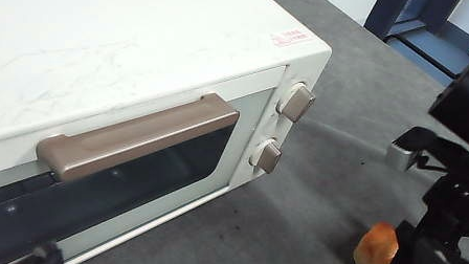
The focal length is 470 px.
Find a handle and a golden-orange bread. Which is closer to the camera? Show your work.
Handle: at (75, 156), depth: about 26.3 cm
Golden-orange bread: at (375, 250), depth: about 51.2 cm
Compare the depths: 26.3 < 51.2
Answer: handle
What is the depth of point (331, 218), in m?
0.583
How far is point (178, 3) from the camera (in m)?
0.401
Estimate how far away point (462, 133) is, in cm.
40.6
